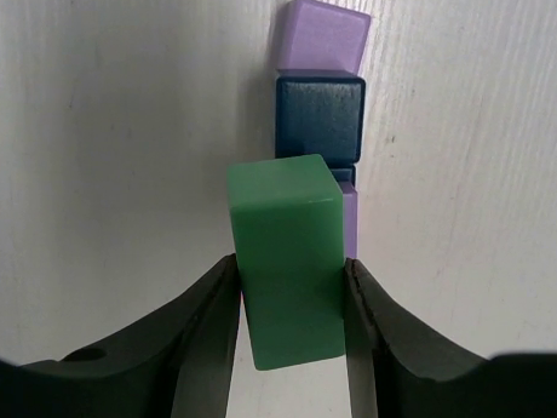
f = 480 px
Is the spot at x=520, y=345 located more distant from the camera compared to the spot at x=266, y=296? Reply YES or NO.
YES
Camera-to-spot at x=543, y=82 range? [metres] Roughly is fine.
From the viewpoint of this photo, the spot at x=543, y=82 is 0.22 m away.
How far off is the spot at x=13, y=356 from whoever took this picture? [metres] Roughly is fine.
In this image, the depth of the spot at x=13, y=356 is roughly 0.25 m.
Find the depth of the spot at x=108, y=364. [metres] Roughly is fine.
The z-distance from the camera to the spot at x=108, y=364 is 0.07 m.
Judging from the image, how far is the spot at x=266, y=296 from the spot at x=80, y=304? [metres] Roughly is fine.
The estimated distance from the spot at x=80, y=304 to the spot at x=266, y=296 is 0.15 m.
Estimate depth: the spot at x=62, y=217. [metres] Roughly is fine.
The camera depth at the spot at x=62, y=217 is 0.23 m.
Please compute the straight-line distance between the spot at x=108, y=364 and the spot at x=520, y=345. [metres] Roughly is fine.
The distance from the spot at x=108, y=364 to the spot at x=520, y=345 is 0.27 m.
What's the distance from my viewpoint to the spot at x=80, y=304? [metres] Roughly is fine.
Relative to the camera, the spot at x=80, y=304 sits at a depth of 0.24 m.
